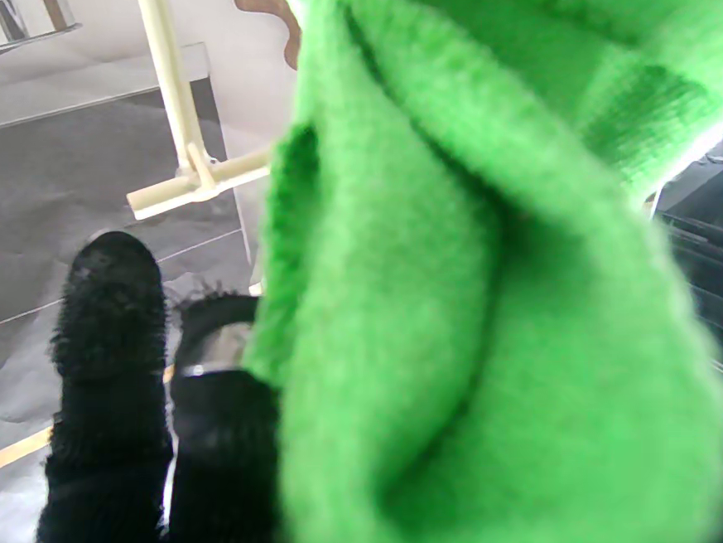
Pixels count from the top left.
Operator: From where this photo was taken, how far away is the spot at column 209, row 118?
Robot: Maybe 18.8 in.
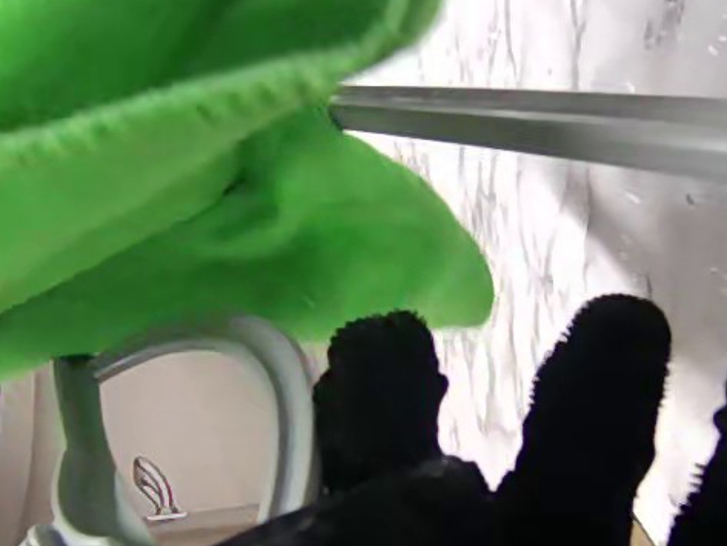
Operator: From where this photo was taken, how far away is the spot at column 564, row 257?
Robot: Maybe 13.5 in.
